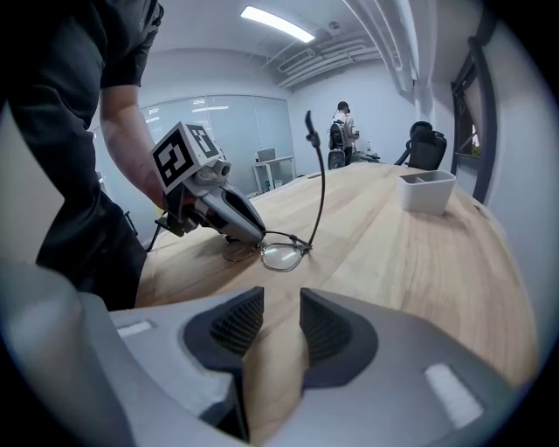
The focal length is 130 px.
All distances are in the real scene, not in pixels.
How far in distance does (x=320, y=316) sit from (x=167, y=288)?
0.214 meters

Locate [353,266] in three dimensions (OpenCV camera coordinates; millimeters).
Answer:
(90, 54, 146)

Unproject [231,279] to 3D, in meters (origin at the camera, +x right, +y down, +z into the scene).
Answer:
(-0.064, 0.075, 0.159)

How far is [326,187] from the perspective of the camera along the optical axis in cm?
43.8

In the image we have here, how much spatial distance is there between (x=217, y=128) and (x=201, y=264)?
3192mm

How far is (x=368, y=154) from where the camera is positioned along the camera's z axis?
2.341m

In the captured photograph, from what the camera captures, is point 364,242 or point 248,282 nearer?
point 248,282

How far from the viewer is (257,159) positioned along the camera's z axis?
288.4 cm

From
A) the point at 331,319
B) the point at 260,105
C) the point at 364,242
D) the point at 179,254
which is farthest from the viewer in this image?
the point at 260,105

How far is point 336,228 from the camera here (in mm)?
222

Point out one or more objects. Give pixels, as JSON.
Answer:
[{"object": "white tray", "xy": [426, 189]}, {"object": "glasses", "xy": [285, 252]}]

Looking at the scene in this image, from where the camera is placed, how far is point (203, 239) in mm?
261

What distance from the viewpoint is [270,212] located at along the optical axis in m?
0.324

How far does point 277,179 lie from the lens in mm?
3362

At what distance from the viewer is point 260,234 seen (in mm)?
189

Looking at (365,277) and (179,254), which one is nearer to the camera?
(365,277)

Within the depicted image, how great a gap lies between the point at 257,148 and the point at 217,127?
1066 millimetres

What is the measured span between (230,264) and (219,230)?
5.6cm
